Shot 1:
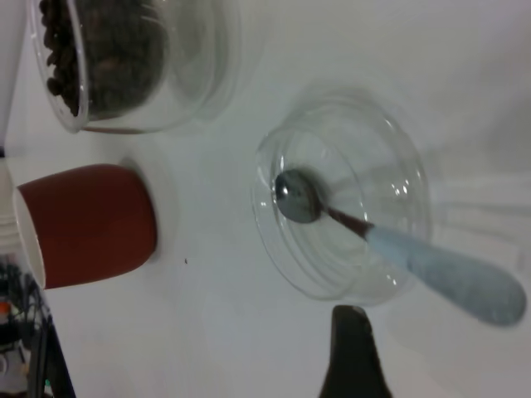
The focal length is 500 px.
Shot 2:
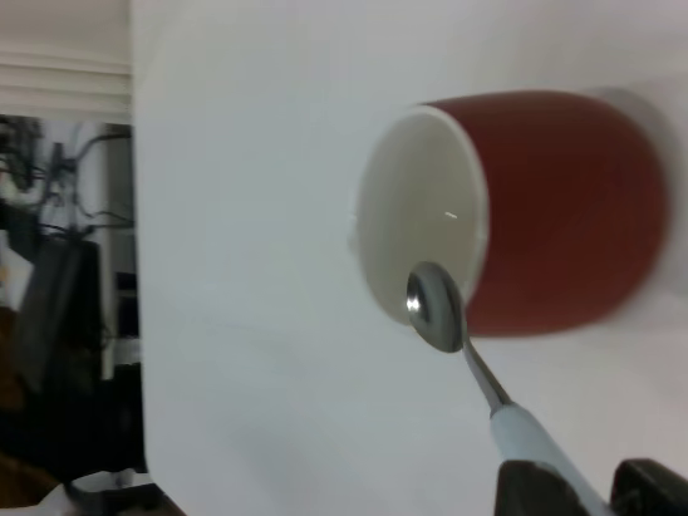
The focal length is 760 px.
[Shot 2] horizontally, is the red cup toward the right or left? right
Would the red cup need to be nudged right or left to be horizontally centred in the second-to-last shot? right
